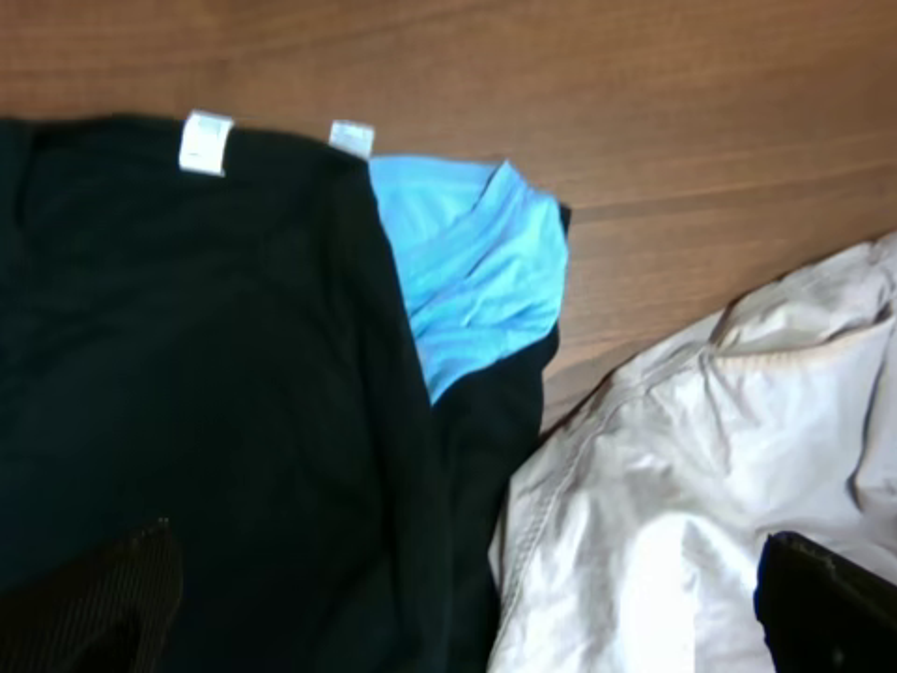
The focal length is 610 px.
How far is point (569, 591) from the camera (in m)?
0.326
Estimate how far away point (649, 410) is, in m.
0.363
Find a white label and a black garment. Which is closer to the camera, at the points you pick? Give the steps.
White label: at (206, 128), depth ≈ 36.2 cm
Black garment: at (144, 356), depth ≈ 32.9 cm
Compare the depths: 32.9 < 36.2
Closer: black garment
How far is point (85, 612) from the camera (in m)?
0.072
